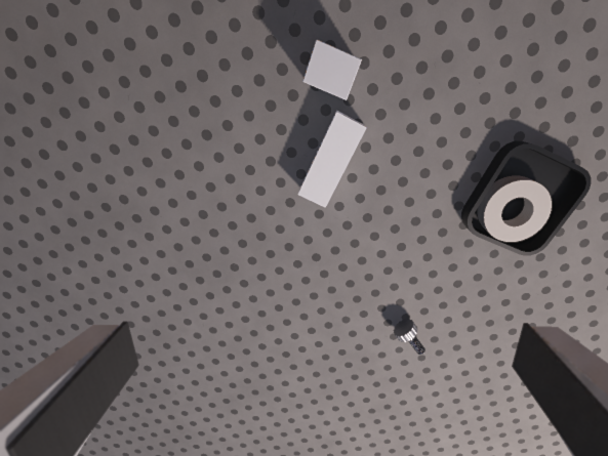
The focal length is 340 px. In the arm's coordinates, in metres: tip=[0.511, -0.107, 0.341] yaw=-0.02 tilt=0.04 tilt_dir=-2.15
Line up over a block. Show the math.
Block: pixel (331, 159)
Where the gripper would land: (333, 156)
Offset right in the picture ≈ -0.002 m
Offset up in the picture ≈ -0.003 m
Picture right, in the arm's axes = (cos(yaw), sin(yaw)) = (cos(-0.02), sin(-0.02)) = (1.000, -0.020)
Picture up, in the arm's axes = (-sin(yaw), cos(yaw)) = (0.020, 1.000)
Move = offset right × picture right + offset up × picture up = -0.002 × (1.000, -0.020) + (-0.003) × (0.020, 1.000) = (-0.002, -0.003) m
New position = tip + move = (0.511, -0.107) + (-0.002, -0.003) = (0.509, -0.110) m
Length of the move = √((-0.002)² + (-0.003)²) = 0.004 m
Lined up already (within 0.02 m)? 0.004 < 0.02, so yes
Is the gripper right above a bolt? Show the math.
Bolt: pixel (408, 333)
Where the gripper would land: (333, 156)
Offset right in the picture ≈ 0.093 m
Offset up in the picture ≈ -0.209 m
Picture right, in the arm's axes = (cos(yaw), sin(yaw)) = (cos(-0.02), sin(-0.02)) = (1.000, -0.020)
Picture up, in the arm's axes = (-sin(yaw), cos(yaw)) = (0.020, 1.000)
Move = offset right × picture right + offset up × picture up = 0.093 × (1.000, -0.020) + (-0.209) × (0.020, 1.000) = (0.089, -0.211) m
New position = tip + move = (0.511, -0.107) + (0.089, -0.211) = (0.600, -0.318) m
Length of the move = √(0.089² + (-0.211)²) = 0.229 m
Lined up (within 0.02 m)? 0.229 ≥ 0.02, so no
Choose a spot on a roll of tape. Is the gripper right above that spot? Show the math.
Roll of tape: pixel (525, 218)
Where the gripper would land: (333, 156)
Offset right in the picture ≈ 0.202 m
Offset up in the picture ≈ -0.065 m
Picture right, in the arm's axes = (cos(yaw), sin(yaw)) = (cos(-0.02), sin(-0.02)) = (1.000, -0.020)
Picture up, in the arm's axes = (-sin(yaw), cos(yaw)) = (0.020, 1.000)
Move = offset right × picture right + offset up × picture up = 0.202 × (1.000, -0.020) + (-0.065) × (0.020, 1.000) = (0.201, -0.069) m
New position = tip + move = (0.511, -0.107) + (0.201, -0.069) = (0.712, -0.176) m
Length of the move = √(0.201² + (-0.069)²) = 0.213 m
Lined up (within 0.02 m)? 0.213 ≥ 0.02, so no
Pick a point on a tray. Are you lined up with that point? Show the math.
Tray: pixel (540, 170)
Where the gripper would land: (333, 156)
Offset right in the picture ≈ 0.213 m
Offset up in the picture ≈ -0.017 m
Picture right, in the arm's axes = (cos(yaw), sin(yaw)) = (cos(-0.02), sin(-0.02)) = (1.000, -0.020)
Picture up, in the arm's axes = (-sin(yaw), cos(yaw)) = (0.020, 1.000)
Move = offset right × picture right + offset up × picture up = 0.213 × (1.000, -0.020) + (-0.017) × (0.020, 1.000) = (0.213, -0.021) m
New position = tip + move = (0.511, -0.107) + (0.213, -0.021) = (0.724, -0.128) m
Length of the move = √(0.213² + (-0.021)²) = 0.214 m
Lined up (within 0.02 m)? 0.214 ≥ 0.02, so no
